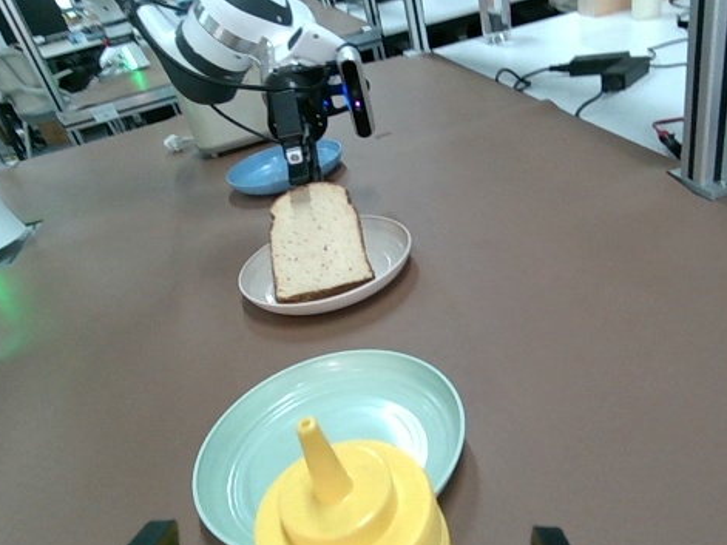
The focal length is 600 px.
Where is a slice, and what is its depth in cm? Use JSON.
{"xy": [320, 257], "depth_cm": 64.7}
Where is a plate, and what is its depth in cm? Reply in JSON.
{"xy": [377, 396], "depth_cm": 47.6}
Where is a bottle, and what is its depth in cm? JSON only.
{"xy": [354, 544], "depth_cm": 17.1}
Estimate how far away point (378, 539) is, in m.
0.174
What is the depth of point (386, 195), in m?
0.846
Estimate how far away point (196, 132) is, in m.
1.180
